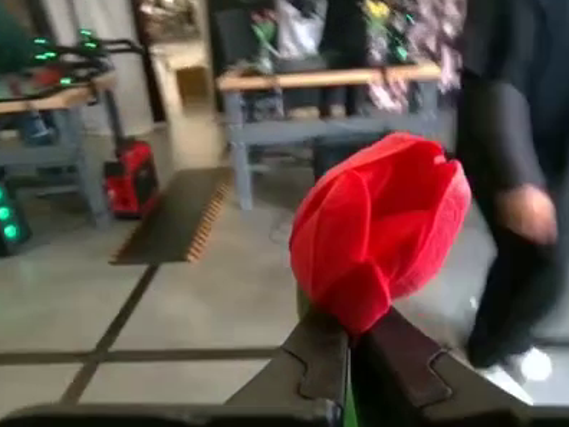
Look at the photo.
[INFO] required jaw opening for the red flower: 38 millimeters
